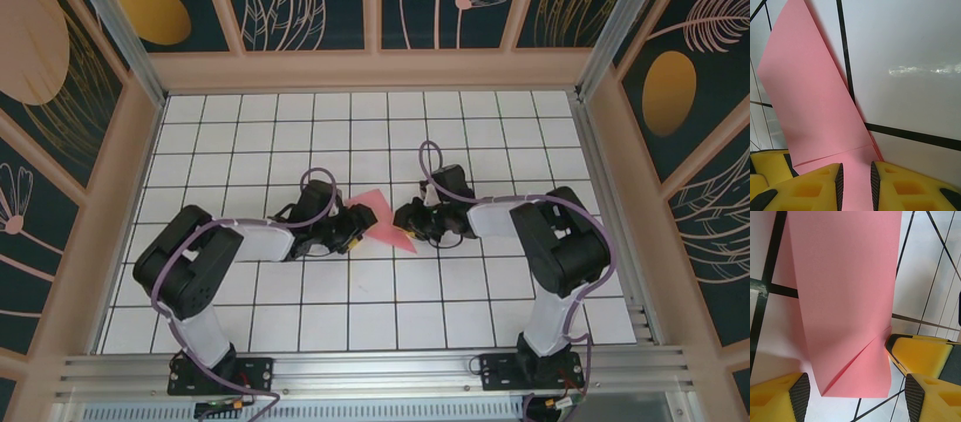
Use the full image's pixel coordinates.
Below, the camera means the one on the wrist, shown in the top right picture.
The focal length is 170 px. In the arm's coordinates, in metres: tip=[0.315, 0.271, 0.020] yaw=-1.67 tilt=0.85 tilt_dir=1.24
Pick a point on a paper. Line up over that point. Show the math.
Paper: pixel (810, 105)
Spot straight below the gripper: (868, 165)
Offset right in the image: about -0.054 m
Offset up in the image: about 0.026 m
Image right, in the arm's axes = (cos(yaw), sin(yaw)) = (cos(-1.67), sin(-1.67)) = (-0.099, -0.995)
Image up, in the arm's axes = (-sin(yaw), cos(yaw)) = (0.995, -0.099)
Move = offset right * image right + offset up * image up = -0.054 * (-0.099, -0.995) + 0.026 * (0.995, -0.099) = (0.031, 0.051) m
Target = tip + move = (0.315, 0.271) + (0.031, 0.051) = (0.346, 0.322) m
Length of the move = sqrt(0.031^2 + 0.051^2) = 0.060 m
Already lined up (within 0.02 m)? 0.060 >= 0.02, so no
